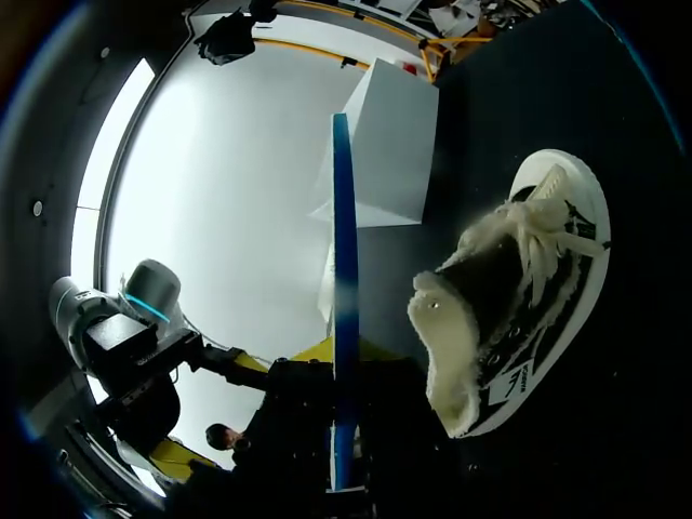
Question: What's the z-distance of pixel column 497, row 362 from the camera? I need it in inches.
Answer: 3.8 inches

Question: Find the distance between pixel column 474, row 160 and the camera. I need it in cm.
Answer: 24.9 centimetres

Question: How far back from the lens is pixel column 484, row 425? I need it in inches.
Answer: 4.8 inches

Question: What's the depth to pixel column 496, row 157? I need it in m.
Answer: 0.209 metres

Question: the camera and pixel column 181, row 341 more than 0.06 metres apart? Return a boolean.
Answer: true

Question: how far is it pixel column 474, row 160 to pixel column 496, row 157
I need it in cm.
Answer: 4.2 centimetres

